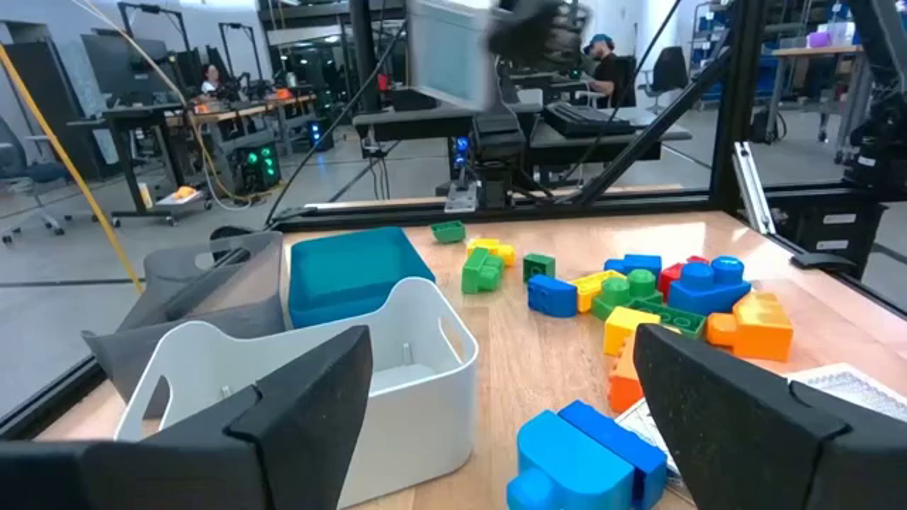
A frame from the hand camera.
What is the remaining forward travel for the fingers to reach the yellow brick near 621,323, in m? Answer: Along where the gripper points, the separation between its tips and the yellow brick near 621,323 is 0.244 m.
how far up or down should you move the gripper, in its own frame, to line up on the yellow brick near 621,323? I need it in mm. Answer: The gripper's vertical error to the yellow brick near 621,323, expressed in its own frame, is 125 mm down.
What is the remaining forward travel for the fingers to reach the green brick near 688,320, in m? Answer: Along where the gripper points, the separation between its tips and the green brick near 688,320 is 0.252 m.
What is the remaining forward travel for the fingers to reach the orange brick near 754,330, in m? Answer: Along where the gripper points, the separation between its tips and the orange brick near 754,330 is 0.228 m.
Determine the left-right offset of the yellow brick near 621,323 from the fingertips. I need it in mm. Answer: The left/right displacement of the yellow brick near 621,323 relative to the tool tip is 126 mm to the right.
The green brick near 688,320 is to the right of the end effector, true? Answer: Yep
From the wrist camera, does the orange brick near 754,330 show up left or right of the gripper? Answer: Relative to the gripper, the orange brick near 754,330 is on the right.
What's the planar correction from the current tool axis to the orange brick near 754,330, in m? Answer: The sideways and vertical offset from the gripper's axis to the orange brick near 754,330 is 0.228 m to the right and 0.123 m down.
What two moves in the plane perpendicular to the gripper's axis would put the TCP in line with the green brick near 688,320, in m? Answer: Aligning the claw with the green brick near 688,320 in gripper coordinates takes 0.186 m to the right and 0.127 m down.
